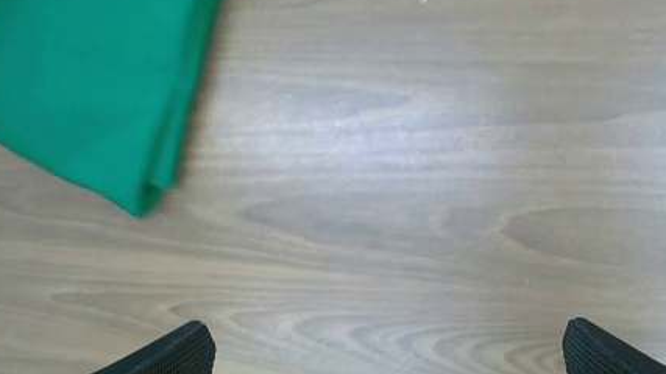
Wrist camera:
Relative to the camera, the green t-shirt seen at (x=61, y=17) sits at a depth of 0.39 meters.
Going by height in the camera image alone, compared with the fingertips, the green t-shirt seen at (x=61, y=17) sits higher.
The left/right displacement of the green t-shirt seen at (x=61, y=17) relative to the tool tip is 0.21 meters to the left.
